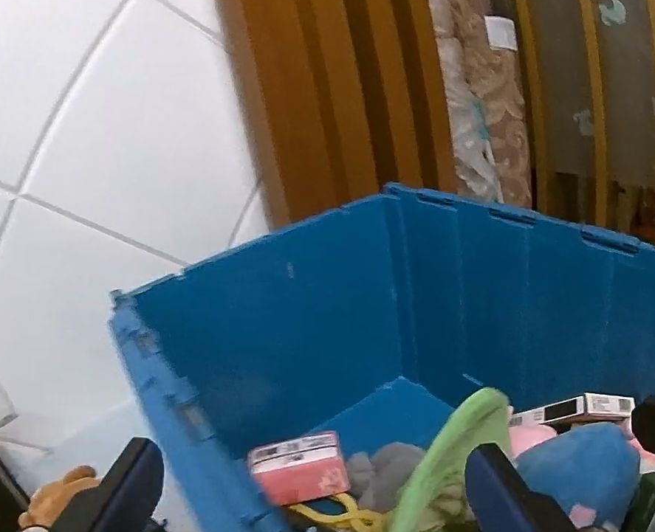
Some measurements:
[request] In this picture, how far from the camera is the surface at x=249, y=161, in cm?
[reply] 87.3
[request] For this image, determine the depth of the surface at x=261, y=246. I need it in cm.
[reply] 54.3
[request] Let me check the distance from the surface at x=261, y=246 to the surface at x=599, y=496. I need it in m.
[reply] 0.440
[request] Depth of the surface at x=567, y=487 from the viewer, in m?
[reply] 0.245
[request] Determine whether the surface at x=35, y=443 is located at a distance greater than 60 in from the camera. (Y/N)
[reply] N
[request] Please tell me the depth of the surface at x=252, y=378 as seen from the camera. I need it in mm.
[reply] 566
